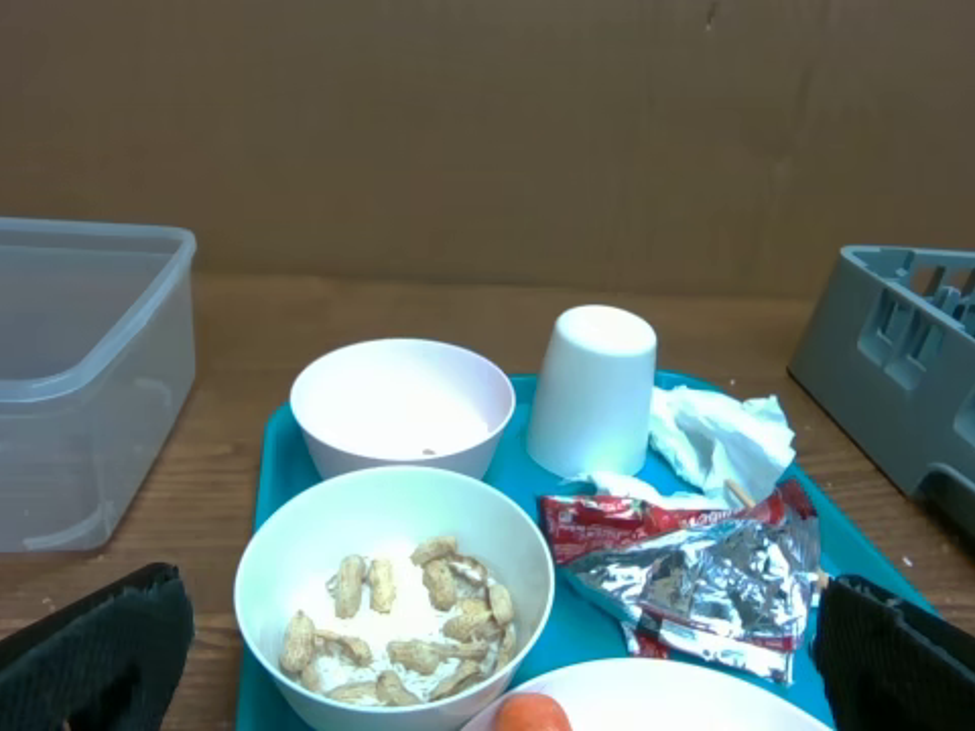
<question>Which is positioned farther from the gripper's fingertips, the cup near (588,437) or the plate near (628,691)?
A: the plate
B: the cup</question>
<answer>B</answer>
<question>Across the image, toward the plate near (628,691), which way does the small white bowl near (403,403) need to go? Left or right?
A: left
B: right</question>
<answer>B</answer>
<question>To be placed on the small white bowl near (403,403), does the plate near (628,691) have to go down or up in the frame?
A: up
B: down</question>
<answer>A</answer>
<question>To be at the plate near (628,691), must the small white bowl near (403,403) go farther from the camera or closer to it?
A: closer
B: farther</question>
<answer>A</answer>
